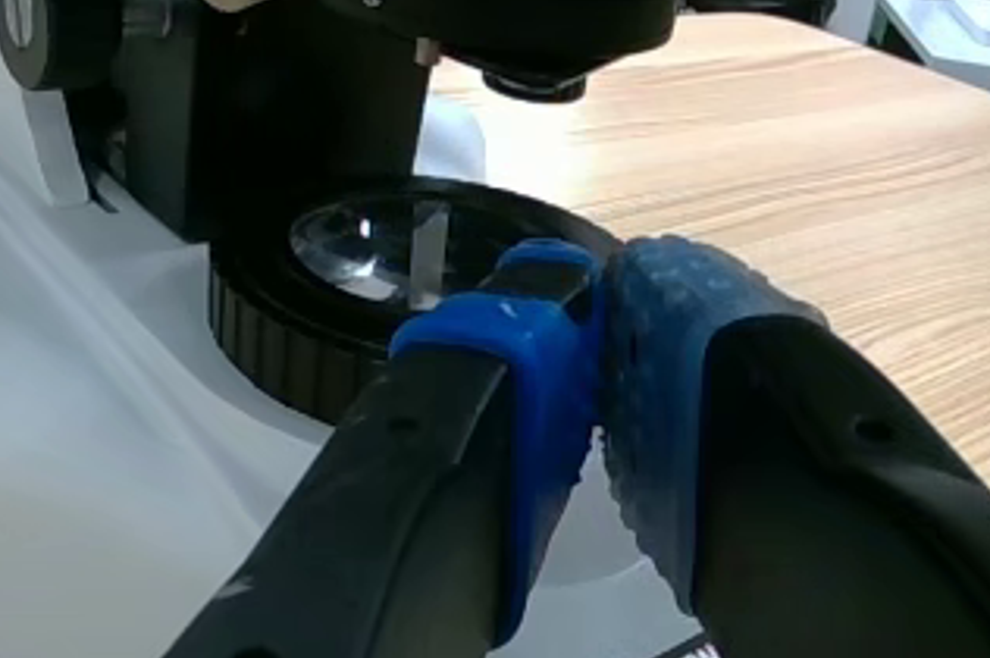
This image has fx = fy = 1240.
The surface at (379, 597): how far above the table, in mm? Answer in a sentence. The surface at (379, 597) is 110 millimetres above the table.
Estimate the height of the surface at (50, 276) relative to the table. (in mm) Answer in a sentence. Measured up from the table, the surface at (50, 276) is at 67 millimetres.
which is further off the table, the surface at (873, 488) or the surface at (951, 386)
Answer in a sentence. Of the surface at (873, 488) and the surface at (951, 386), the surface at (873, 488) is higher.
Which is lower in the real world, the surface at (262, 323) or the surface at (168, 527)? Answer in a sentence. The one that's lower is the surface at (168, 527).
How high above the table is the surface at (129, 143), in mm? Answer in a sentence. The surface at (129, 143) is 84 millimetres above the table.
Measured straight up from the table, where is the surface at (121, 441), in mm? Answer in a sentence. Measured up from the table, the surface at (121, 441) is at 61 millimetres.
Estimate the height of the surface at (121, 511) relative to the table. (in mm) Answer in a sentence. Relative to the table, the height of the surface at (121, 511) is 56 millimetres.
